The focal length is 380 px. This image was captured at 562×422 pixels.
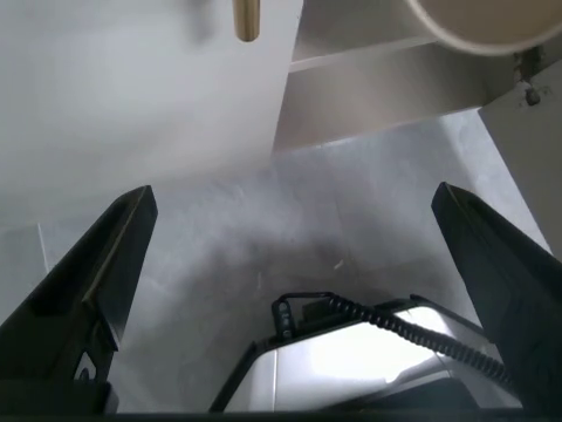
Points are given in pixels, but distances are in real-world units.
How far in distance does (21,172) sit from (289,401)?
409 millimetres

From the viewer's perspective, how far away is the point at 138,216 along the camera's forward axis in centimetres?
16.9

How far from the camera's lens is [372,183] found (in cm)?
77.6

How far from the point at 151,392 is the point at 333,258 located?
0.428 metres

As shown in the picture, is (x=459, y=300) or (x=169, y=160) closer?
(x=169, y=160)

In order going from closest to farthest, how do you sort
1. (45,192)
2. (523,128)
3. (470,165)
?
(45,192)
(523,128)
(470,165)

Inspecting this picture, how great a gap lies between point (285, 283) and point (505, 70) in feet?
1.691

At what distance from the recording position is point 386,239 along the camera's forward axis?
0.768 m

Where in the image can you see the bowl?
(491, 24)

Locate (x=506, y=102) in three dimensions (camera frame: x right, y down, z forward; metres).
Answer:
(0.360, -0.173, 0.619)

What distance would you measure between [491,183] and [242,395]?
0.647 m

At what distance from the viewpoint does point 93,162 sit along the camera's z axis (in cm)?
40.0

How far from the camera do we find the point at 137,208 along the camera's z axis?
0.557 feet

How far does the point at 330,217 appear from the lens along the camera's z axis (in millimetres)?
761

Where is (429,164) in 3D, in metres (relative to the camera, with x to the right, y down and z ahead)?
(0.303, -0.094, 0.790)

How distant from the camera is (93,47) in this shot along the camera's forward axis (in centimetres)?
20.9

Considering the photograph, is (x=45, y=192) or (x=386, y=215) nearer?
(x=45, y=192)

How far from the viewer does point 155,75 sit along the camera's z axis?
260 millimetres
